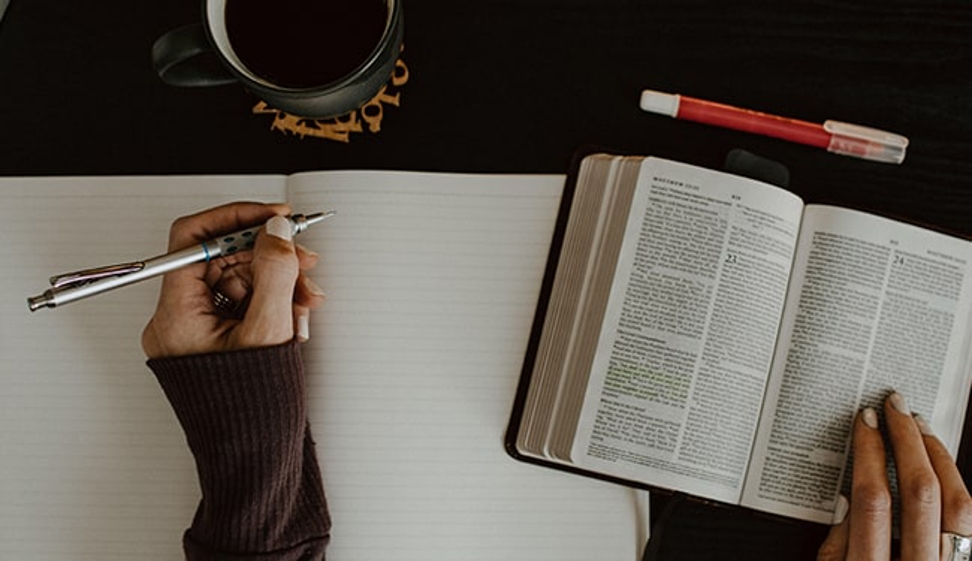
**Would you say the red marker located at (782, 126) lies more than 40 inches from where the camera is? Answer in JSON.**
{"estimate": false}

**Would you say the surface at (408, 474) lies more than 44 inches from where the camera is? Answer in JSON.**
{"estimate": false}

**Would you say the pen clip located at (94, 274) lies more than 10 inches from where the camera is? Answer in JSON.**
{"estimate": true}

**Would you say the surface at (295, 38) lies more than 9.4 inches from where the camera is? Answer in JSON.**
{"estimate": true}

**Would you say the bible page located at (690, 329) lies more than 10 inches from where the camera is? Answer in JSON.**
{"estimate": true}

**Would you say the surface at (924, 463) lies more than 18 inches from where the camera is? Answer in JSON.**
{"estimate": true}

